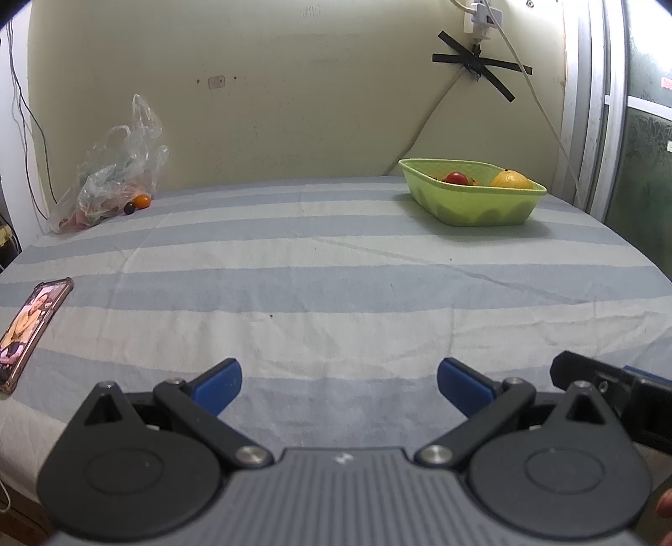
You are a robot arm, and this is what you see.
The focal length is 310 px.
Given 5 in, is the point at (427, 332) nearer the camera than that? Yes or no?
No
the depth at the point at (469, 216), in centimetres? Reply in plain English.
From where the picture was taken, the point at (469, 216) is about 34.6 cm away.
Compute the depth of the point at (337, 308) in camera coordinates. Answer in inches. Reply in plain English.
The point at (337, 308) has a depth from the camera of 9.4 in.
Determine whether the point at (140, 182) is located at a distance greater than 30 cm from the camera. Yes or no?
Yes
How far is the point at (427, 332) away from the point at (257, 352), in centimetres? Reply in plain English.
The real-world distance between the point at (427, 332) and the point at (257, 352) is approximately 12.0 cm.
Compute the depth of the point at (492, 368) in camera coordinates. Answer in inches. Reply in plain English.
From the viewpoint of this photo, the point at (492, 368) is 7.4 in away.
